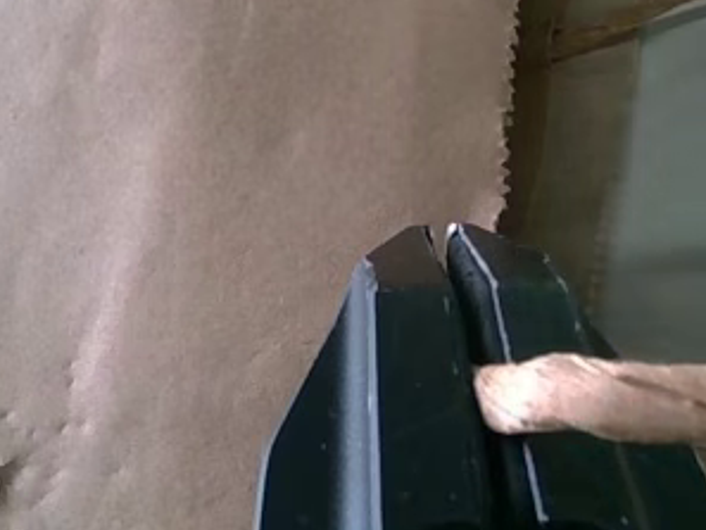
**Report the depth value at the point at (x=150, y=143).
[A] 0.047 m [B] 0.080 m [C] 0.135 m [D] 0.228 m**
[C]

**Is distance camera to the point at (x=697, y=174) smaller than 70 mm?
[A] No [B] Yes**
[A]

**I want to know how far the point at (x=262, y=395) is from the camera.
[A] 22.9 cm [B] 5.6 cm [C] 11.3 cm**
[C]

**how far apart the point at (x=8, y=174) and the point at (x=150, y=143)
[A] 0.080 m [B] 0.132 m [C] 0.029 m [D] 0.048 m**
[C]

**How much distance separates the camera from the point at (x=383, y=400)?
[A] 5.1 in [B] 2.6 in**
[B]

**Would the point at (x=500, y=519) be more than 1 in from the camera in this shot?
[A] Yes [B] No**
[A]

